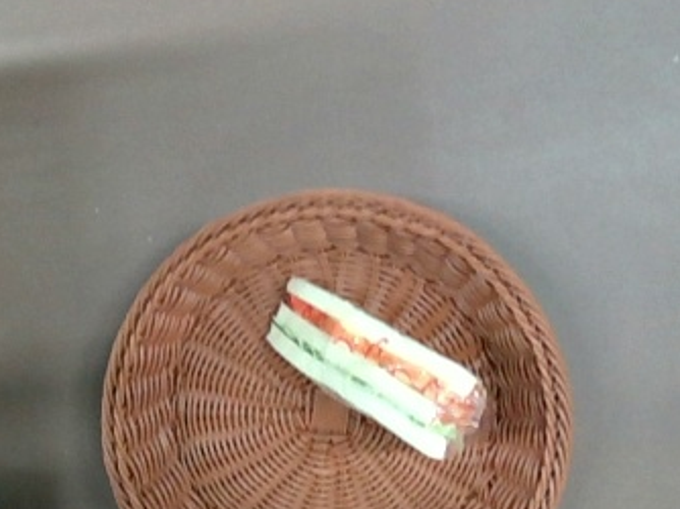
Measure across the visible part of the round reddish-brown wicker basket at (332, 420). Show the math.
True span ≈ 29.0 cm
Edge pixels: (120, 506), (550, 332)
Span in pixels = √((550 − 120)² + (506 − 332)²) = 464 px
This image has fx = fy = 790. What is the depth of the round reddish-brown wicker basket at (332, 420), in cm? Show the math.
Depth = focal length × true span / span in pixels = 790 × 29.0 / 464 = 49.4 cm
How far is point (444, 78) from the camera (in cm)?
52.8
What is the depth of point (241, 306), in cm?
52.9
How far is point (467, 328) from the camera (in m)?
0.523
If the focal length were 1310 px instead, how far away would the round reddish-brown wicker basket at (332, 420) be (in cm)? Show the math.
Depth = focal length × true span / span in pixels = 1310 × 29.0 / 464 = 81.9 cm
